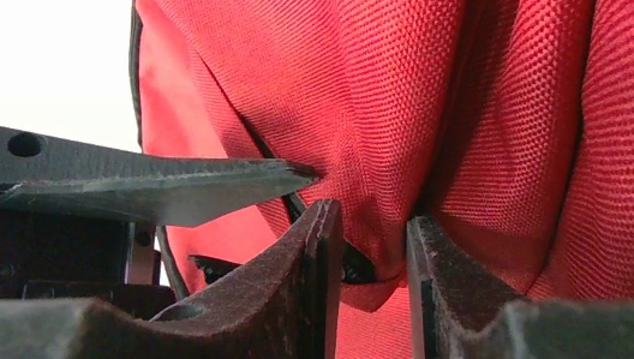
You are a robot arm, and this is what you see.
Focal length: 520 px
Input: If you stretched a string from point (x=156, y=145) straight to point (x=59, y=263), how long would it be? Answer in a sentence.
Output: The distance is about 199 mm.
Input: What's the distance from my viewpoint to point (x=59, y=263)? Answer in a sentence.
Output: That's 183 mm.
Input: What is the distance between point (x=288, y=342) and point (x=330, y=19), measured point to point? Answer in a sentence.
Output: My estimate is 76 mm.
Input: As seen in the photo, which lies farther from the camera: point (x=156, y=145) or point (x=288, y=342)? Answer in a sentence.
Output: The more distant is point (x=156, y=145).
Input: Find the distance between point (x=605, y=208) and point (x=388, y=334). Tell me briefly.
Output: 127 mm
